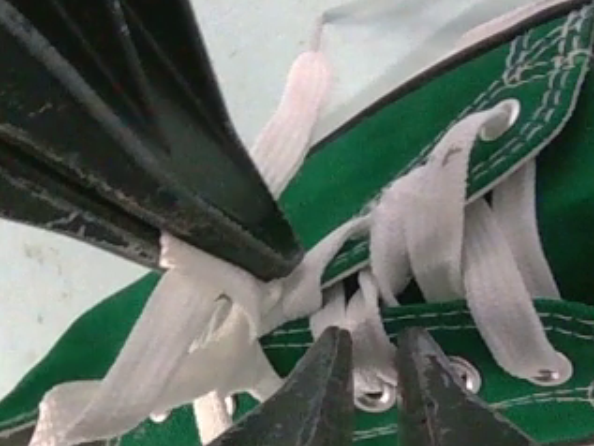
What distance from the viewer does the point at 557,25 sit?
150 mm

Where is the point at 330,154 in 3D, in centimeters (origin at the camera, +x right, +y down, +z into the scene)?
(0.8, -1.6, 19.0)

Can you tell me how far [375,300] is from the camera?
0.488 feet

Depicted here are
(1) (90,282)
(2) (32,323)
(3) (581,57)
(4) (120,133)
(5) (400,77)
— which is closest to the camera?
(4) (120,133)

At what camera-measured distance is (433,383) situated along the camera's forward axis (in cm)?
11.1

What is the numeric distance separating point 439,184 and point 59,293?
21.5cm

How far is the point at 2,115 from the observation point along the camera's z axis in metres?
0.11

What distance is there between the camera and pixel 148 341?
0.14 metres

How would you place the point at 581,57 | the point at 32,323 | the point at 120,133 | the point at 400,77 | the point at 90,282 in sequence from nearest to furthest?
the point at 120,133 < the point at 581,57 < the point at 400,77 < the point at 90,282 < the point at 32,323

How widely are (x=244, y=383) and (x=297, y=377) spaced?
0.136 ft

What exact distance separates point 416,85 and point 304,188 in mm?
37

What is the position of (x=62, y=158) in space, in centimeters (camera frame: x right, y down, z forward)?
(-3.2, -0.9, 11.7)

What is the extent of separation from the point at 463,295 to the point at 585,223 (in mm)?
24

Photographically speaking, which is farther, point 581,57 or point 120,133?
point 581,57

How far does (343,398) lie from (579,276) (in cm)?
4.6

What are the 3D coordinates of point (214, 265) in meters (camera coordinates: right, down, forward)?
(-0.014, 0.007, 0.142)

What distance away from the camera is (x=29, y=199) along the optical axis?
122 millimetres

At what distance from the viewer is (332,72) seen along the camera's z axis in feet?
0.74

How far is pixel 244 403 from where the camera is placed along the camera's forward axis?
0.17 m

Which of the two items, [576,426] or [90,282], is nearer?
[576,426]

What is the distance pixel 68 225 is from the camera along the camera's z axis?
0.422 ft

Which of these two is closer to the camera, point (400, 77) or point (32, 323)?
point (400, 77)

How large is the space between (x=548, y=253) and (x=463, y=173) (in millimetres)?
21
